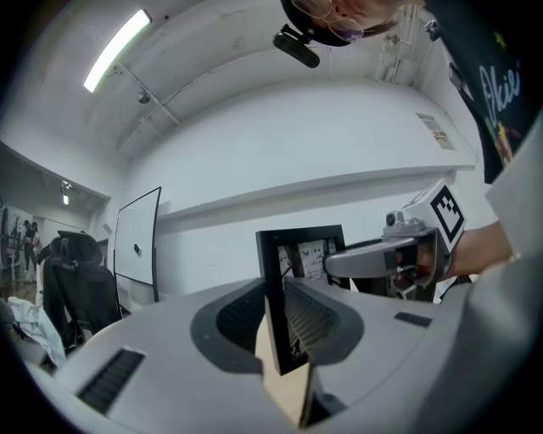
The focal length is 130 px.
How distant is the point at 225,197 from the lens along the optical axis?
0.915m

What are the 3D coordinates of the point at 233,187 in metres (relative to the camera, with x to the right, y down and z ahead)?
(-0.274, -0.214, 0.919)

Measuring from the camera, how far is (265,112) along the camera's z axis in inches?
42.55

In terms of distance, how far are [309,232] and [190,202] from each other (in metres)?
1.138

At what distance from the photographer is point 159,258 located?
3.735 feet

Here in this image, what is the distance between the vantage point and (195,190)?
1010 millimetres

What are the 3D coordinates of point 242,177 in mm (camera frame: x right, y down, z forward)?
(-213, -293, 926)

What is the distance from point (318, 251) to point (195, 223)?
1.247 meters

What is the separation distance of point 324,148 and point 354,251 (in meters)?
0.960

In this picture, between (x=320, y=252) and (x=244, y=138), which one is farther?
(x=244, y=138)

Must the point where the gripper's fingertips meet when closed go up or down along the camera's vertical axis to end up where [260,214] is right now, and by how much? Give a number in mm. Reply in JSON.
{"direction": "up", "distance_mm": 72}

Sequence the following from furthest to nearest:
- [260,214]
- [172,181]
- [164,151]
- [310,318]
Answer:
[164,151] → [172,181] → [260,214] → [310,318]

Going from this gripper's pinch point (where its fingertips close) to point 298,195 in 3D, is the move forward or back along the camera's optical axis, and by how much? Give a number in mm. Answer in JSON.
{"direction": "forward", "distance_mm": 840}

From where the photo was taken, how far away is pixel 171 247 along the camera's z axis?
3.683 ft

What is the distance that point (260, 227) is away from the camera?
0.958 m

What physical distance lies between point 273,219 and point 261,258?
0.842m

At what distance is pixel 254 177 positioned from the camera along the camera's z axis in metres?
0.899

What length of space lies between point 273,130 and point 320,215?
826mm

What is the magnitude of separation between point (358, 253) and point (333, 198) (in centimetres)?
88.3

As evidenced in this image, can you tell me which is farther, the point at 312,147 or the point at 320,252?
the point at 312,147

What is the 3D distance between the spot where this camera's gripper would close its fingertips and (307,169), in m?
0.840

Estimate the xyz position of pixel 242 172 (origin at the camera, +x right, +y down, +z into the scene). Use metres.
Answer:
(-0.217, -0.338, 0.939)

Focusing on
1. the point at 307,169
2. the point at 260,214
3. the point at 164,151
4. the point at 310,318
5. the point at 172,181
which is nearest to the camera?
the point at 310,318

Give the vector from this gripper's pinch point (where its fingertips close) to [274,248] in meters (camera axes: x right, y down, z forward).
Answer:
(-0.004, -0.024, 0.004)

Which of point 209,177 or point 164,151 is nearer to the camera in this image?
point 209,177

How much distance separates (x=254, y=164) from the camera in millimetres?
933

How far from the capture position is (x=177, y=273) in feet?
3.411
